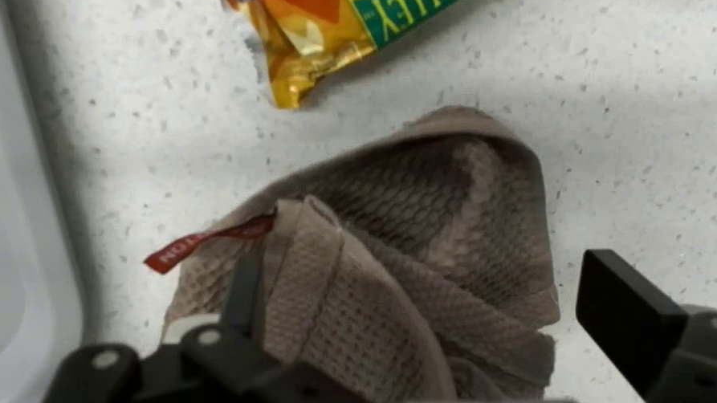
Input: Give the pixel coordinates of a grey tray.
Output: x=33, y=280
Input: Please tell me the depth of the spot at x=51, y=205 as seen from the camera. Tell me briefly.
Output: Maybe 16.8 centimetres.
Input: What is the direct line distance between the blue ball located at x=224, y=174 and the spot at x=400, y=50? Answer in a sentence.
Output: I don't see the blue ball anywhere in the frame.
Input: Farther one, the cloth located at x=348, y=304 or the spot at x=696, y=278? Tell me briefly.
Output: the spot at x=696, y=278
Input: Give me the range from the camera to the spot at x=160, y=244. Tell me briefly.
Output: Close to 19.8 centimetres.
